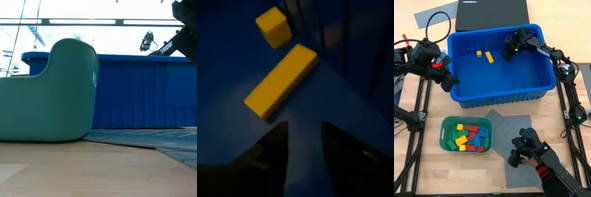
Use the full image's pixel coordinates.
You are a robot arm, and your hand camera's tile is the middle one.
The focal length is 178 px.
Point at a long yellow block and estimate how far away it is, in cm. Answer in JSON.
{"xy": [280, 81], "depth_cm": 19.0}
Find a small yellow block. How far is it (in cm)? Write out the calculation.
Location: (273, 26)
Edge pixels: (266, 11), (284, 44)
Apparent span = √((284 - 266)² + (44 - 11)²) = 38 px
Real span ≈ 4.4 cm
Distance from the camera = focal length × real span / apparent span = 178 × 4.4 / 38 = 20.6 cm
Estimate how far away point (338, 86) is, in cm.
18.0
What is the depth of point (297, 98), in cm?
19.0
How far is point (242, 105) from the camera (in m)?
0.206
